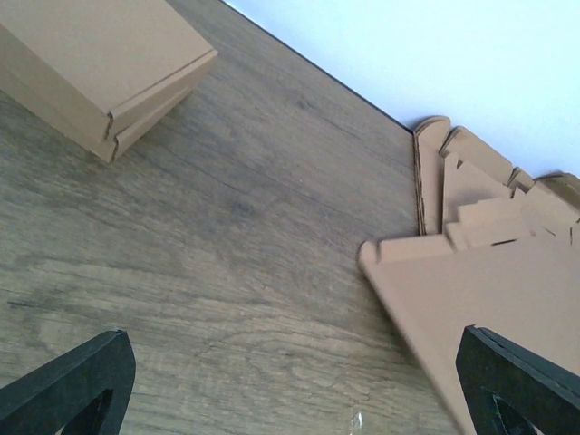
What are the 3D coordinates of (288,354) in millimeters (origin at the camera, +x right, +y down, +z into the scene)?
(-5, 120, 317)

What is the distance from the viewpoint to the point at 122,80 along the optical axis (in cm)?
25.5

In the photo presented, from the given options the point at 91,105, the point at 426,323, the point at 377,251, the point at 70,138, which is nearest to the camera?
the point at 91,105

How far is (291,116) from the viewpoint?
44.7cm

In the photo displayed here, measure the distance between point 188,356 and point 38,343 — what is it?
0.10 meters

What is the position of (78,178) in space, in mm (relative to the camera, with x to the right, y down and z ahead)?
(-169, -33, 276)

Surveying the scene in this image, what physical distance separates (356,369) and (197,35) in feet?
1.14

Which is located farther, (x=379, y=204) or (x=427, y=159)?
(x=427, y=159)

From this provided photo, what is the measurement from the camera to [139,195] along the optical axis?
0.30 meters

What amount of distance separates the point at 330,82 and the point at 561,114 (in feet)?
1.27

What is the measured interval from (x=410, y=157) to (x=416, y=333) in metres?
0.30

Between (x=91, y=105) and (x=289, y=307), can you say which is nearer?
(x=91, y=105)

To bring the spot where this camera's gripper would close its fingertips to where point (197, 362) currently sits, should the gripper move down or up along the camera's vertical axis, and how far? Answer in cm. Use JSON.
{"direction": "down", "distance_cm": 7.4}

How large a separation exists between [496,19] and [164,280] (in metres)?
0.52

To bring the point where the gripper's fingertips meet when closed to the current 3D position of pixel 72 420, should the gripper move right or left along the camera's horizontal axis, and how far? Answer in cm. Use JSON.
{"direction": "left", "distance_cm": 5.1}

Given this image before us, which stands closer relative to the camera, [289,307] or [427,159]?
[289,307]

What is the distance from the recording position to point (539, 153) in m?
0.65

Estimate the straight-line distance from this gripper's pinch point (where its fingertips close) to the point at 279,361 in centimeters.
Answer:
23.2

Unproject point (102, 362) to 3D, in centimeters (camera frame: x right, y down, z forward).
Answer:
(-4.4, 3.3, 8.1)

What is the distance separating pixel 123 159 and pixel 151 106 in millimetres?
53

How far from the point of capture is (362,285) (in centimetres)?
40.1

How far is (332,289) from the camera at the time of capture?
374 millimetres

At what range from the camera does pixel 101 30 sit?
26.1cm

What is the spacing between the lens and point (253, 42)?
46.4 cm

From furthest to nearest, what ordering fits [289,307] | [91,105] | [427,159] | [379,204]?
[427,159]
[379,204]
[289,307]
[91,105]

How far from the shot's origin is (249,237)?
0.34 meters

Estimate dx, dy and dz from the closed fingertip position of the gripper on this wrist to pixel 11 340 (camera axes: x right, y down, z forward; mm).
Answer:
(-175, 39, 122)
